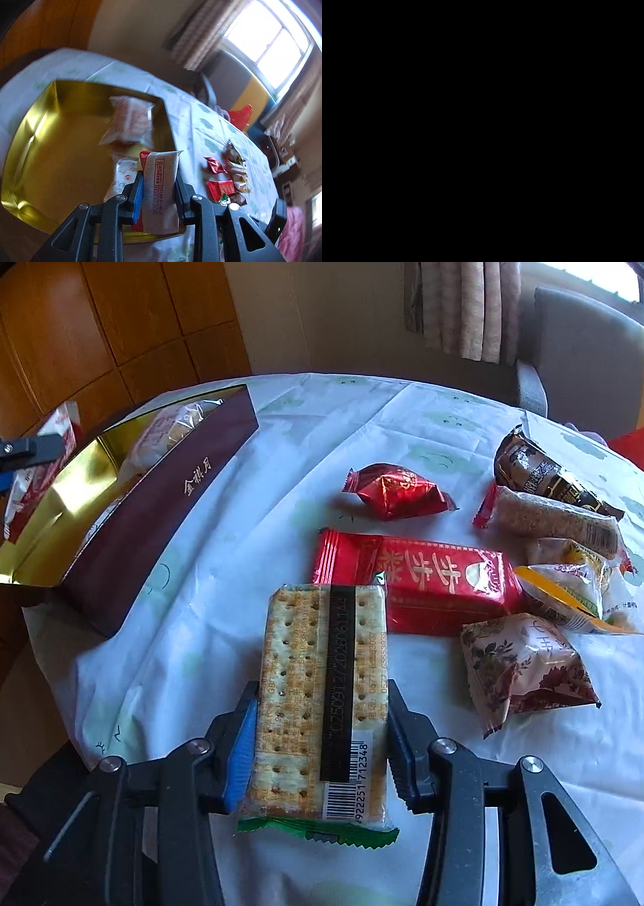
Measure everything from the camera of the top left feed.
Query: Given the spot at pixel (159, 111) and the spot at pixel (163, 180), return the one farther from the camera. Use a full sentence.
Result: From the camera's viewpoint, the farther of the spot at pixel (159, 111) and the spot at pixel (163, 180) is the spot at pixel (159, 111).
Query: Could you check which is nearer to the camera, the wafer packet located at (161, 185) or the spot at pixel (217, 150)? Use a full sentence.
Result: Comparing how far the wafer packet located at (161, 185) and the spot at pixel (217, 150) are from the camera, the nearer is the wafer packet located at (161, 185).
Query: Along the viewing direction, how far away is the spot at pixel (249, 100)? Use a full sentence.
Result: The spot at pixel (249, 100) sits 38.3 in from the camera.
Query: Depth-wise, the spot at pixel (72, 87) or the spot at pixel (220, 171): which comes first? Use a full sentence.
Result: Weighing the spot at pixel (72, 87) against the spot at pixel (220, 171) for camera distance, the nearer is the spot at pixel (72, 87).
